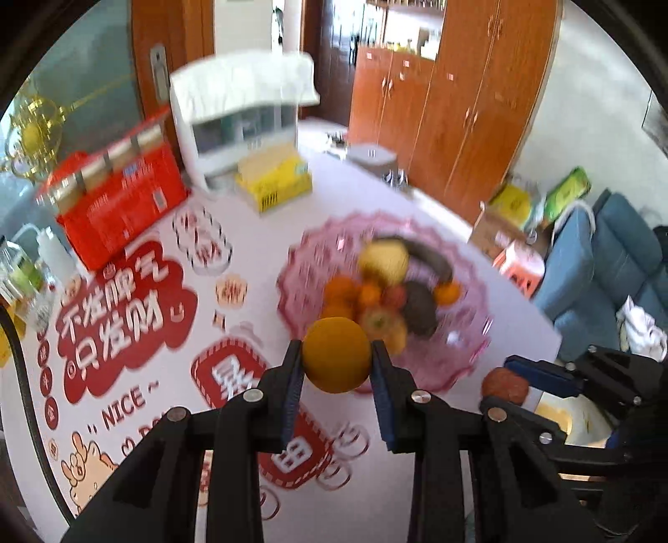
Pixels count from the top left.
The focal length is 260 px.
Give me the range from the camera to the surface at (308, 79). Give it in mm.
421 millimeters
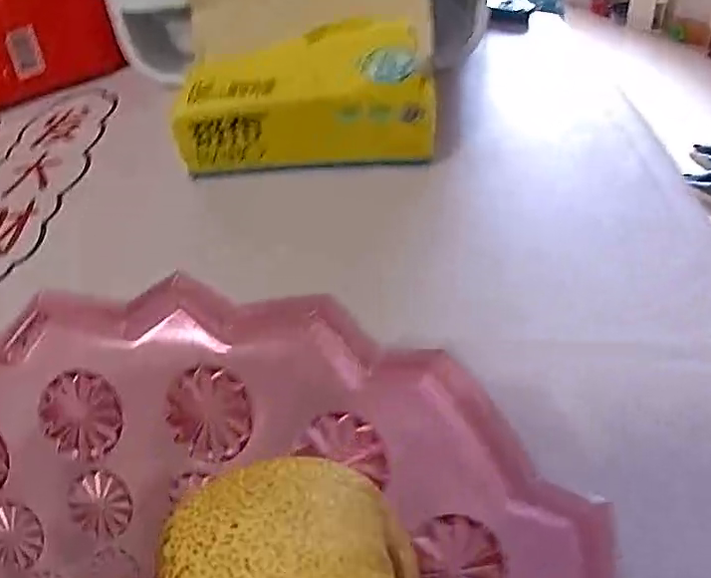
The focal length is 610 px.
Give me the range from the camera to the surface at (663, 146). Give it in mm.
364 millimeters
